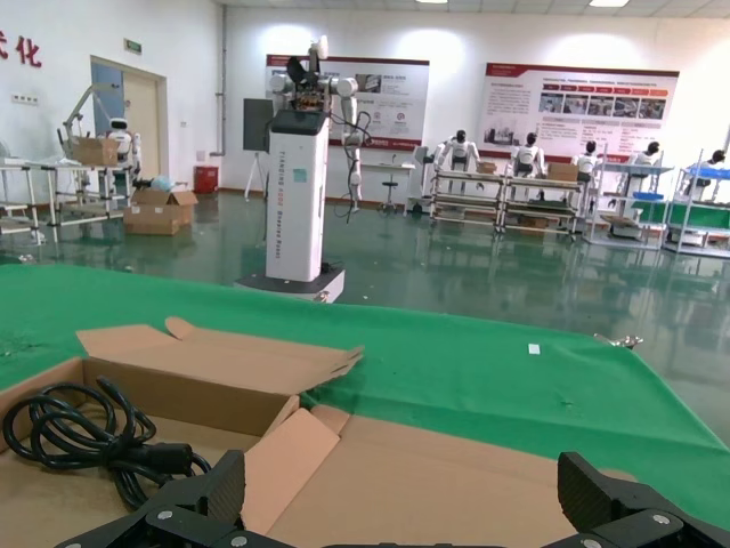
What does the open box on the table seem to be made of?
It seems to be made of brown cardboard.
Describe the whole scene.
In the foreground, black gripper fingers reach over a table covered in green, where an open cardboard box holds a coiled black cable. Beyond it is a bright room with a shiny green floor and a tall white robot standing on a dark base. Along the far wall there are more robots, shelves and workbenches, with large posters above them.
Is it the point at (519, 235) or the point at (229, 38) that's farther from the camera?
The point at (229, 38)
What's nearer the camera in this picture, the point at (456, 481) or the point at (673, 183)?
The point at (456, 481)
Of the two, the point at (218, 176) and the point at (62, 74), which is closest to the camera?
The point at (62, 74)
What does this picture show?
It shows an open cardboard box with a coiled black cable on a green-covered table, with a large room of robots and workbenches behind it.
